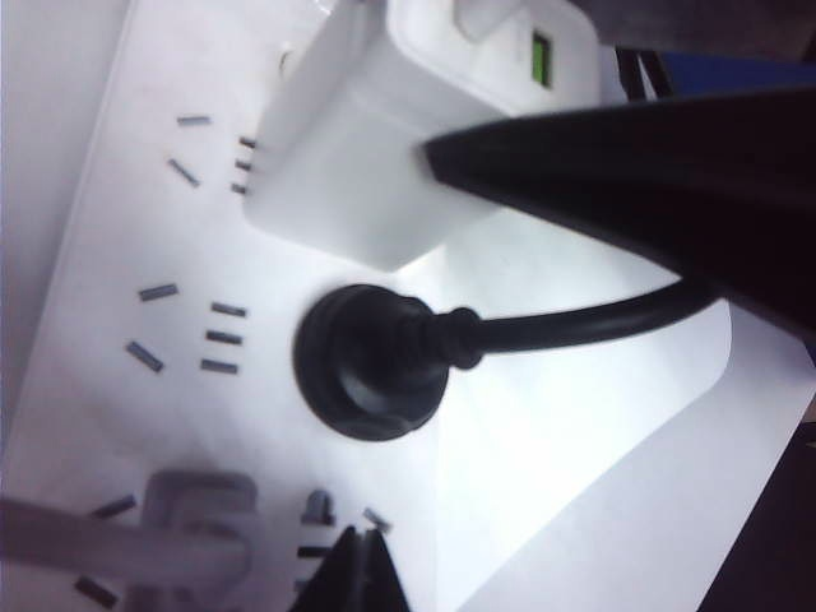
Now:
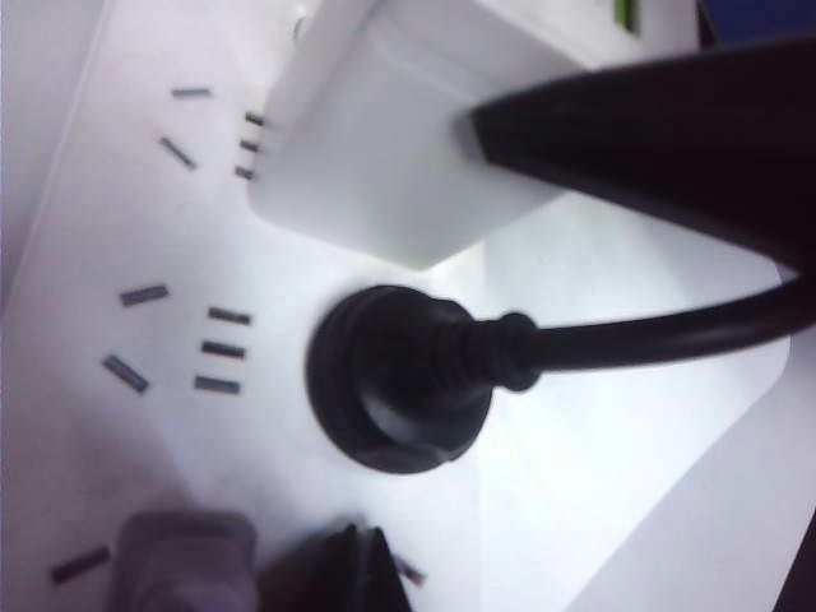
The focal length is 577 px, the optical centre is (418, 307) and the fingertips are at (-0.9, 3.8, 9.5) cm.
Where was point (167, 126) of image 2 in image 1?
[174, 150]
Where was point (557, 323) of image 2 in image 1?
[499, 315]
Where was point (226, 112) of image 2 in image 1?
[223, 137]
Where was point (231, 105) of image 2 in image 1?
[227, 130]
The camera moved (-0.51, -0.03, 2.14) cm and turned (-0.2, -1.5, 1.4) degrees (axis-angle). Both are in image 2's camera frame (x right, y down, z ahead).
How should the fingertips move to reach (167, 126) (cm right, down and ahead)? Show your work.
Same point in image 1: (174, 150)
Lens distortion: small
Without the rotation = (174, 150) rotated by (0.2, 1.5, -1.4) degrees = (188, 155)
Shift in y = 155 - 126 = 29 px
Pixels from centre = 155 - 307 = -152 px
Depth = (focal length · move down - pixels from centre · move ahead) / shift = (577 · (-0.03) - (-152) · 2.14) / 29 = (-17.31 - (-325.28)) / 29 = 307.97 / 29 = 10.6 cm
Right of the camera = (x - centre x) · depth / focal length = (167 - 418) · 10.6 / 577 = -4.6 cm
Down from the camera = (y - centre y) · depth / focal length = (126 - 307) · 10.6 / 577 = -3.3 cm
Offset = (right, down, depth) - fingertips = (-4.6, -3.3, 10.6) - (-0.9, 3.8, 9.5) = (-3.7, -7.1, 1.1) cm
Between the fingers? no
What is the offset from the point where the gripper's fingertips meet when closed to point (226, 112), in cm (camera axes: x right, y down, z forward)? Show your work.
Same point in image 1: (223, 137)
Lens distortion: small
Without the rotation = (223, 137) rotated by (0.2, 1.5, -1.4) degrees = (235, 141)
Shift in y = 141 - 112 = 29 px
Pixels from centre = 141 - 307 = -166 px
Depth = (focal length · move down - pixels from centre · move ahead) / shift = (577 · (-0.03) - (-166) · 2.14) / 29 = (-17.31 - (-355.24)) / 29 = 337.93 / 29 = 11.7 cm
Right of the camera = (x - centre x) · depth / focal length = (226 - 418) · 11.7 / 577 = -3.9 cm
Down from the camera = (y - centre y) · depth / focal length = (112 - 307) · 11.7 / 577 = -4.0 cm
Offset = (right, down, depth) - fingertips = (-3.9, -4.0, 11.7) - (-0.9, 3.8, 9.5) = (-3.0, -7.8, 2.2) cm
Between the fingers? no
